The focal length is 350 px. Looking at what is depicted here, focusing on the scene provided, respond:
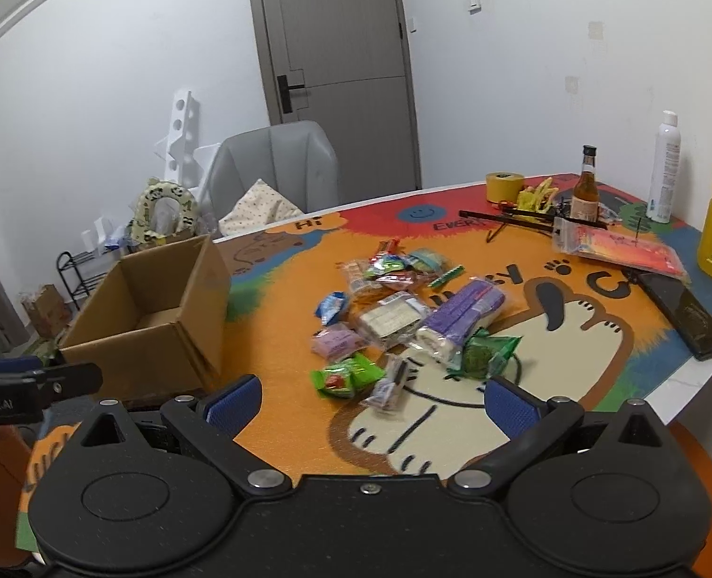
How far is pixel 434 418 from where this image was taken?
0.272 m

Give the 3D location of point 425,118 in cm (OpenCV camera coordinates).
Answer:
(38.9, -98.1, 184.0)

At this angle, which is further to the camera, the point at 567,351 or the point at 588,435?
the point at 567,351

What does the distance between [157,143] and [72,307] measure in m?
1.390

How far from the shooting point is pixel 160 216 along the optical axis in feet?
5.436

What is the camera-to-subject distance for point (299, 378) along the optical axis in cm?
33.4

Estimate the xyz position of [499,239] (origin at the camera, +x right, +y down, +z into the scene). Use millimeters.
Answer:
(223, -78, 516)

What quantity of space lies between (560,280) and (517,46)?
0.986 metres

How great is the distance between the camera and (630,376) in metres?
0.255

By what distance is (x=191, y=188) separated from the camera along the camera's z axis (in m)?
1.741

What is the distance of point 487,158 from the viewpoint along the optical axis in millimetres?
1344

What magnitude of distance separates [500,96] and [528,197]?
2.661 feet

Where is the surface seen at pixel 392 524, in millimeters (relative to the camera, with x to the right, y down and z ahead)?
(5, 37, 46)

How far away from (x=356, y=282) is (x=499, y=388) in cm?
31.7

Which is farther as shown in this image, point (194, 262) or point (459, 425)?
point (194, 262)

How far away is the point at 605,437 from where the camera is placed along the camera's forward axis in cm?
6.1

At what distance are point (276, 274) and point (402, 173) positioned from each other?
5.969 ft

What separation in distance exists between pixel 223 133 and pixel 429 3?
4.338 ft

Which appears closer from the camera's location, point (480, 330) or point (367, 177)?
point (480, 330)

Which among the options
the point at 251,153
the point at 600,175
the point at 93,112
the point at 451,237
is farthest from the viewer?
the point at 93,112

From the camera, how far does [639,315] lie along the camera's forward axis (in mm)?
318

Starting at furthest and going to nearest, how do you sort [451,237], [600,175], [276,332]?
[600,175] > [451,237] > [276,332]

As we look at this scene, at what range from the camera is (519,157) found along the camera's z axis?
111.9cm
